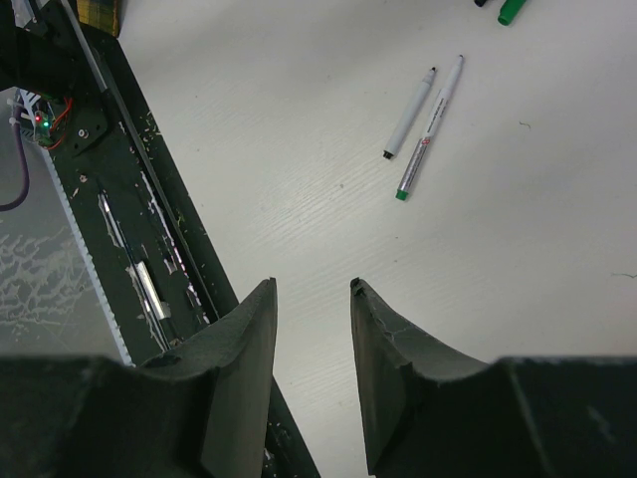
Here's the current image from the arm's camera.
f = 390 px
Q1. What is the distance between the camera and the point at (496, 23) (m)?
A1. 0.318 m, roughly.

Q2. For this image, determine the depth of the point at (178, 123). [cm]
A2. Roughly 42.6 cm from the viewpoint.

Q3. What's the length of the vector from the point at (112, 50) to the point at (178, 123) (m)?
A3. It's about 0.140 m.

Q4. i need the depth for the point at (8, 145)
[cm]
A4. 51.5 cm.

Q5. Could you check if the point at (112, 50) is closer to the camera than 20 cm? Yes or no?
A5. no

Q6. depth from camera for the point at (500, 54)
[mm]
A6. It's 317 mm away.

